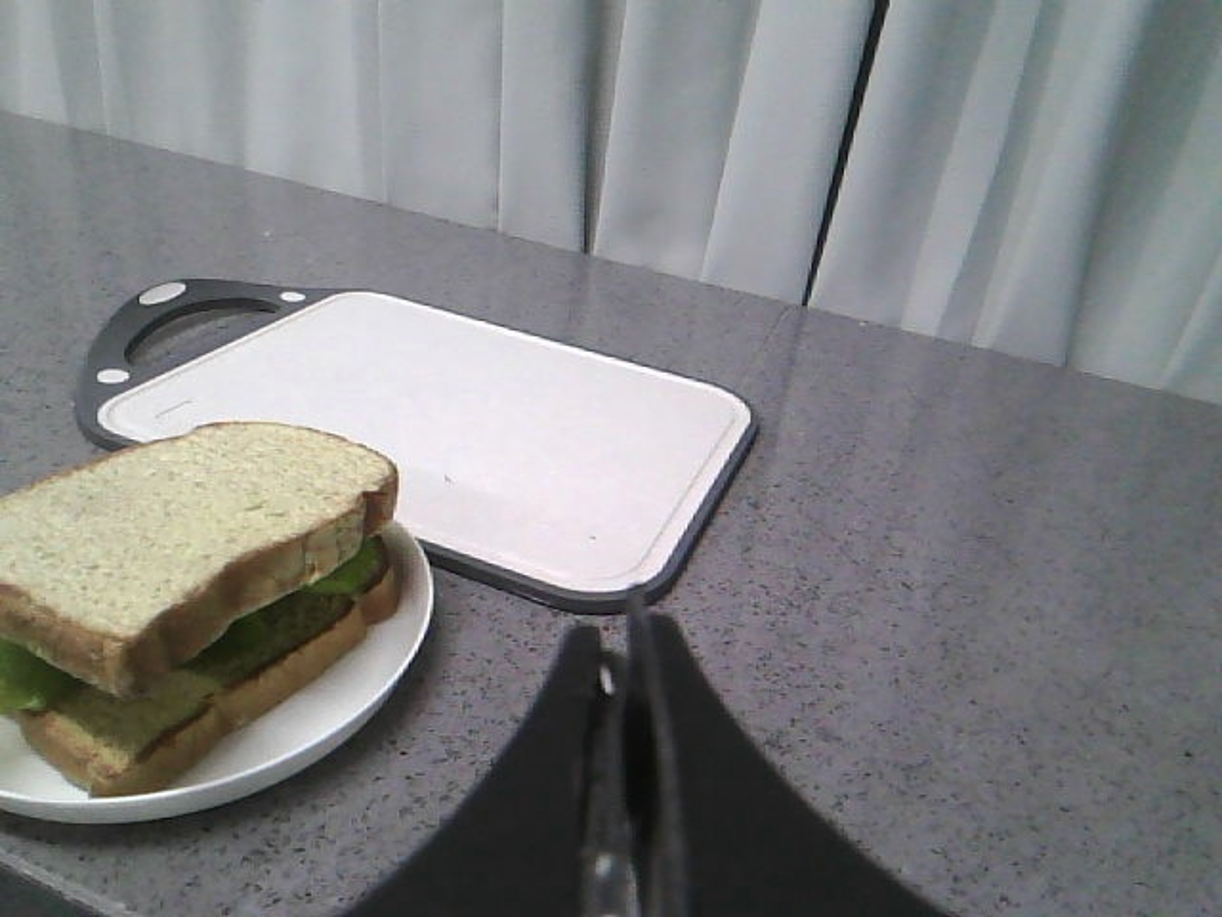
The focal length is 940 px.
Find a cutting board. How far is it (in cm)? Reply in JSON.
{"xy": [566, 469], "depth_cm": 49.6}
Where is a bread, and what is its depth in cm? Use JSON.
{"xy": [117, 746], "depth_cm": 28.9}
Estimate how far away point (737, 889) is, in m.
0.063
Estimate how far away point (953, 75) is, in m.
0.685
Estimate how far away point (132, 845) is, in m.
0.283
